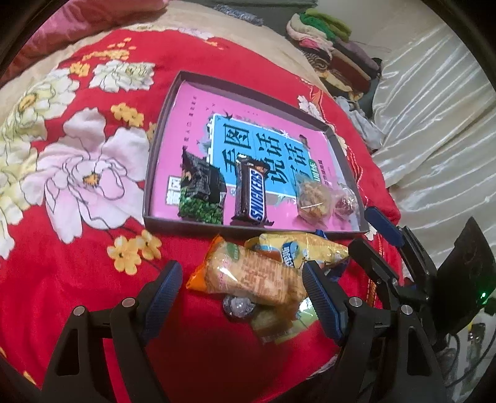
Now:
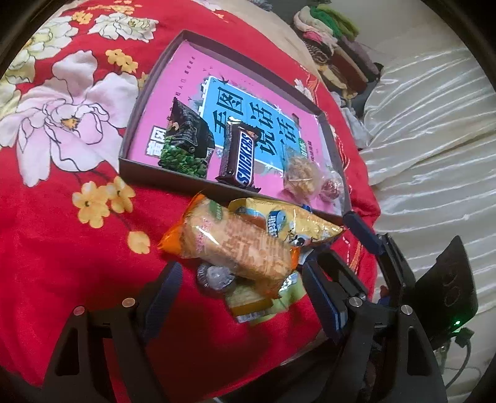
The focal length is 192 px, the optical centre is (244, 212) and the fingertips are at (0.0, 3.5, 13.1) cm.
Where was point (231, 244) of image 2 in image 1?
[249, 280]
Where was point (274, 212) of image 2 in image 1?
[287, 243]
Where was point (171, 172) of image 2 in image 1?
[190, 223]
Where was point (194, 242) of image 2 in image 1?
[217, 281]
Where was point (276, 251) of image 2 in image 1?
[290, 280]
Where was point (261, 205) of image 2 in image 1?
[274, 240]
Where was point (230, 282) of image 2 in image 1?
[252, 310]
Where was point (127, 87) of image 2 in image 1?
[138, 141]
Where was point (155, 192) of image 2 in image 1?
[178, 239]
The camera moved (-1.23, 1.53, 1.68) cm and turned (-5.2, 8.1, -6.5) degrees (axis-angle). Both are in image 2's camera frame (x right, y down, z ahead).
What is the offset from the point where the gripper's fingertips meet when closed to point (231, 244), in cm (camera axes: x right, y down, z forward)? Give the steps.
Match in image 1: (249, 280)
Lens distortion: small
With the camera's turn undone = (249, 280) rotated by (5.2, -8.1, 6.5) degrees = (215, 260)
Shift in x = 215 - 231 = -16 px
Pixels from centre = 215 - 244 = -29 px
Depth = (focal length * move right - pixels from centre * move ahead) / shift = (192 * (-1.23) - (-29) * 1.68) / (-16) = (-236.16 - (-48.72)) / (-16) = -187.44 / (-16) = 11.7 cm
Right of the camera = (x - centre x) * depth / focal length = (231 - 244) * 11.7 / 192 = -0.8 cm
Down from the camera = (y - centre y) * depth / focal length = (244 - 212) * 11.7 / 192 = 1.9 cm
Offset = (right, down, depth) - fingertips = (-0.8, 1.9, 11.7) - (0.0, 3.5, 13.1) = (-0.8, -1.6, -1.4) cm
Between the fingers? maybe
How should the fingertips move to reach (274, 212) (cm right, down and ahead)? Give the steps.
Match in image 1: (287, 243)
Lens distortion: small
With the camera's turn undone = (287, 243) rotated by (5.2, -8.1, 6.5) degrees = (256, 228)
Shift in x = 256 - 274 = -18 px
Pixels from centre = 256 - 244 = 12 px
Depth = (focal length * move right - pixels from centre * move ahead) / shift = (192 * (-1.23) - 12 * 1.68) / (-18) = (-236.16 - 20.16) / (-18) = -256.32 / (-18) = 14.2 cm
Right of the camera = (x - centre x) * depth / focal length = (274 - 244) * 14.2 / 192 = 2.2 cm
Down from the camera = (y - centre y) * depth / focal length = (212 - 212) * 14.2 / 192 = 0.0 cm
Offset = (right, down, depth) - fingertips = (2.2, 0.0, 14.2) - (0.0, 3.5, 13.1) = (2.2, -3.5, 1.1) cm
Between the fingers? no
